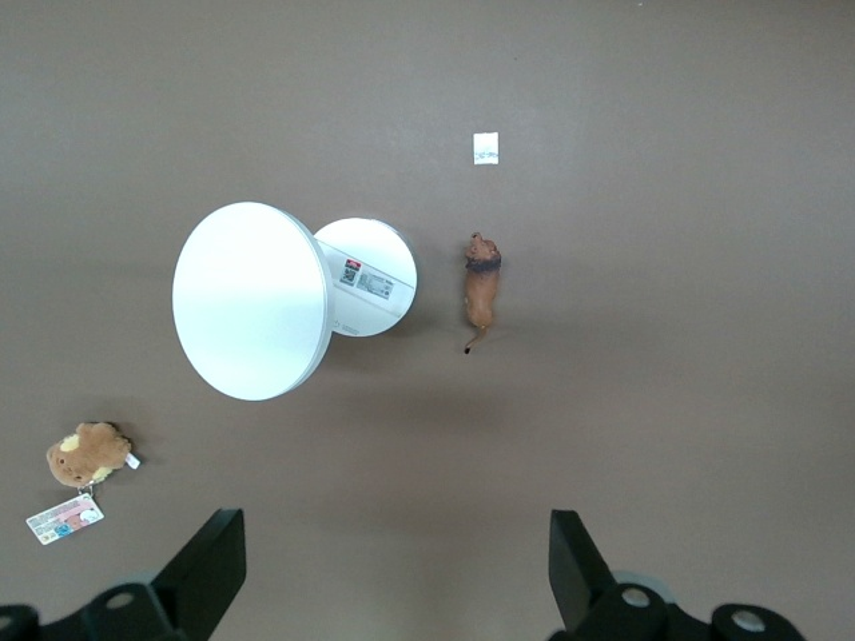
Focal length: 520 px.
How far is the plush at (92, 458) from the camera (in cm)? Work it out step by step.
True span ≈ 5.8 cm
Edges: (73, 434), (106, 477)
Span in the image = sqrt((106 - 73)^2 + (477 - 434)^2) = 54 px
Depth = focal length * true span / span in the image = 520 * 5.8 / 54 = 55.9 cm
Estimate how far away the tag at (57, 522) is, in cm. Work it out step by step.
True span ≈ 8.0 cm
Edges: (34, 533), (96, 504)
Span in the image = sqrt((96 - 34)^2 + (533 - 504)^2) = 68 px
Depth = focal length * true span / span in the image = 520 * 8.0 / 68 = 61.2 cm
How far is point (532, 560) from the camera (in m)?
0.61
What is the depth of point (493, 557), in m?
0.61
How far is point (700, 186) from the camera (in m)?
0.52
